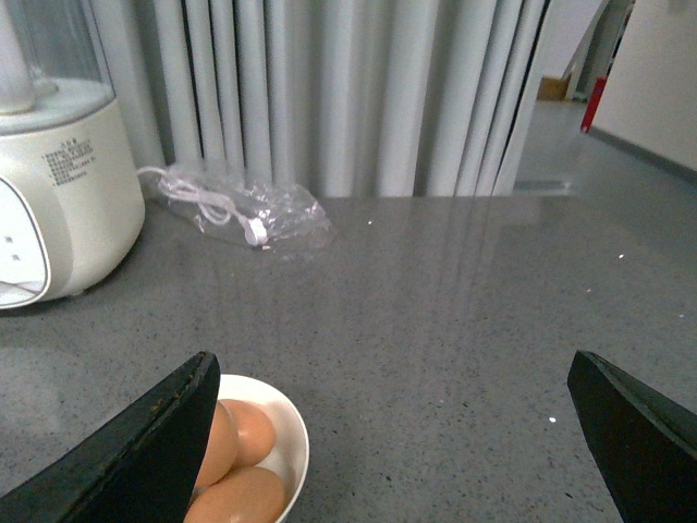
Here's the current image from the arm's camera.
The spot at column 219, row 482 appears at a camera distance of 235 millimetres.
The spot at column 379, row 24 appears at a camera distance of 567 millimetres.
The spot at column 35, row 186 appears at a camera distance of 338 millimetres.
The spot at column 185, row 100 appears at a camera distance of 557 millimetres.
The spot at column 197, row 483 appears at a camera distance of 227 millimetres.
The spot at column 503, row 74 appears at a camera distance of 601 millimetres.
